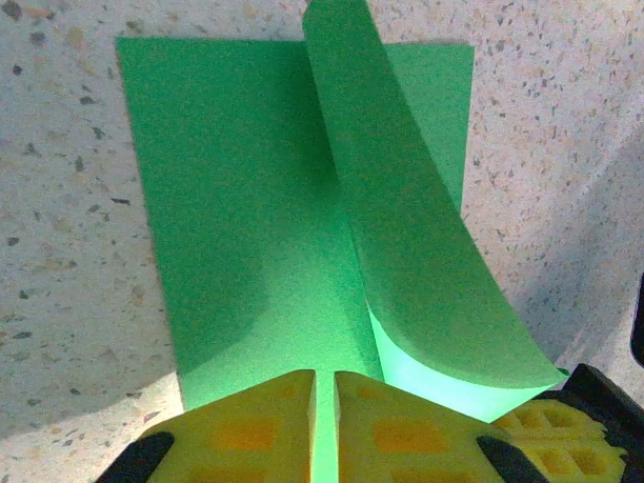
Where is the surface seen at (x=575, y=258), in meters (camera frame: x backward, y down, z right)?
(-0.194, 0.008, 0.120)

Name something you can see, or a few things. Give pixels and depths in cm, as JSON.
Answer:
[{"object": "sheet", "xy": [245, 200], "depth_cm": 9.3}]

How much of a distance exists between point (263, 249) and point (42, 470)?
66mm

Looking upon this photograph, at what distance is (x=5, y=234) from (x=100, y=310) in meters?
0.022

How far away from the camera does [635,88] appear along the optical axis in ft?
0.591

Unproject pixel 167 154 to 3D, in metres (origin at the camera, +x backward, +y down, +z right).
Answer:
(-0.081, -0.017, -0.031)

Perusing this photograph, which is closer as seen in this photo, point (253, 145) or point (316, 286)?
point (253, 145)

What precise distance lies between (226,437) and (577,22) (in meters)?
0.170

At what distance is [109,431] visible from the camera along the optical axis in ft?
0.296

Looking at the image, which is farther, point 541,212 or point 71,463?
point 541,212

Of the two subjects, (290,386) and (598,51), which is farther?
(598,51)

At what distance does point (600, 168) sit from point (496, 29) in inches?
3.93

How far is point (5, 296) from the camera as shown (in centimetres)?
7.2

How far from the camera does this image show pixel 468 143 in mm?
129

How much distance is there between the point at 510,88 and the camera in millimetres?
133

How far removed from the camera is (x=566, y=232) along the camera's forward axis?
182 mm

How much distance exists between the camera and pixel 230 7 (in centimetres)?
8.0

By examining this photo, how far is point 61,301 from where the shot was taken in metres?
0.077
